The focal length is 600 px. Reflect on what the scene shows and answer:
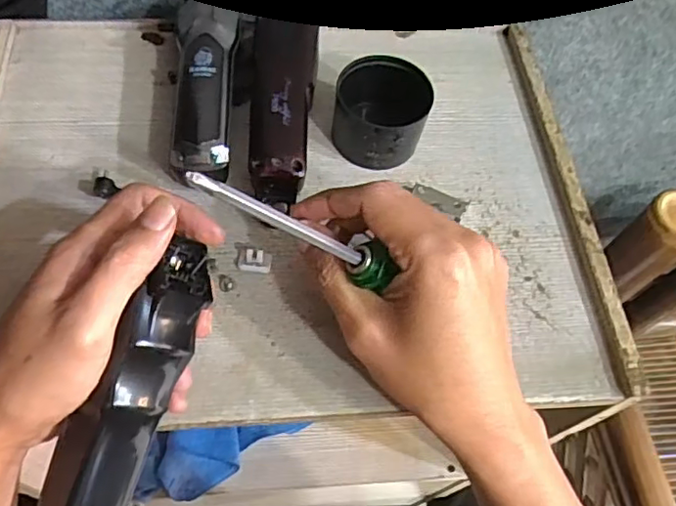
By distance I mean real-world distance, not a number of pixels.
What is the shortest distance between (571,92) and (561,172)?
24.9cm

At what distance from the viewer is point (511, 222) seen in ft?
1.29

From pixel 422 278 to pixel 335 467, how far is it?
360 mm

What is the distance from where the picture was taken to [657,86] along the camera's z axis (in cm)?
61.7

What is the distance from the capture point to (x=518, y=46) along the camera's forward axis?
461mm

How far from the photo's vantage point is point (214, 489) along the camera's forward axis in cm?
54.8

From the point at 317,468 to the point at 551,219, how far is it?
0.33 metres

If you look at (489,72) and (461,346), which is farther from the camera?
(489,72)

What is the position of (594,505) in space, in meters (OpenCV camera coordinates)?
(0.371, 0.367, 0.886)

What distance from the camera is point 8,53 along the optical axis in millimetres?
412

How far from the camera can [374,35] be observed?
18.13 inches

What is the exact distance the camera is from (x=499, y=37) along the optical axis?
470mm

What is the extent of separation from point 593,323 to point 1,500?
13.02 inches

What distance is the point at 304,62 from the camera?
1.263 feet

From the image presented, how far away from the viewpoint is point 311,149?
15.95 inches

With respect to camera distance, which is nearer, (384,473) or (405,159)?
(405,159)

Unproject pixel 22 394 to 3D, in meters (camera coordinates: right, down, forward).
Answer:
(-0.132, 0.059, 0.244)

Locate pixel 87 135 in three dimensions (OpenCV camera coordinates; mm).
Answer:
(-167, -79, 391)

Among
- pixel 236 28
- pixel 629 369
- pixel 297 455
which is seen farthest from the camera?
pixel 297 455

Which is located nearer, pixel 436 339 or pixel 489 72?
pixel 436 339

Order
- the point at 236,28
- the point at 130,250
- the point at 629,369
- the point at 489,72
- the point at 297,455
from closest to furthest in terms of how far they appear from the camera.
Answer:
1. the point at 130,250
2. the point at 629,369
3. the point at 236,28
4. the point at 489,72
5. the point at 297,455

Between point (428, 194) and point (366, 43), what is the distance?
14.7 cm

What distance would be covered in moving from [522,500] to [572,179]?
21.3cm
